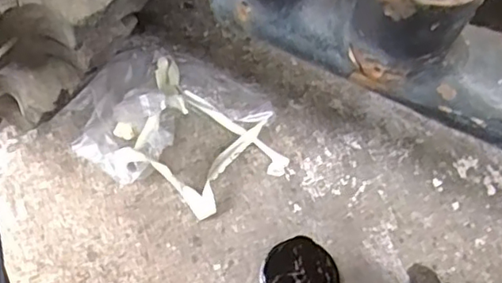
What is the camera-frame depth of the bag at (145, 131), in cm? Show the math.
Edge pixels: (88, 84), (284, 174)
Physical size across the line of sight ≈ 25.3 cm
Apparent size = √((284 - 88)² + (174 - 84)²) = 216 px
Focal length ≈ 600 px
Distance from the camera = focal length · physical size / apparent size = 600 · 25.3 / 216 = 70.3 cm
